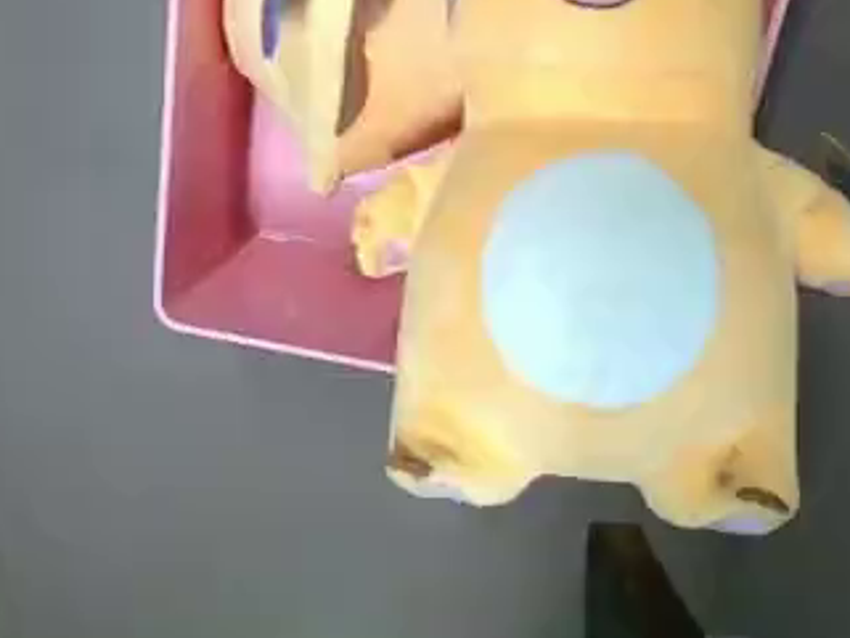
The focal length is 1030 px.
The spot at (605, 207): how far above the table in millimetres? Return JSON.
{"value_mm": 184}

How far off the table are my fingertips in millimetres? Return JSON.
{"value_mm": 383}

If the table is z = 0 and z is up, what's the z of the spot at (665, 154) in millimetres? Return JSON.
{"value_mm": 165}

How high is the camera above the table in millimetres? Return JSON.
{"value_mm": 505}

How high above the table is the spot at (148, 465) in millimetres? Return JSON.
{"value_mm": 0}

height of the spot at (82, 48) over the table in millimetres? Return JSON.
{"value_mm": 0}

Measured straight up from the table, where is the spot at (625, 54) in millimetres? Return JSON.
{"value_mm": 156}

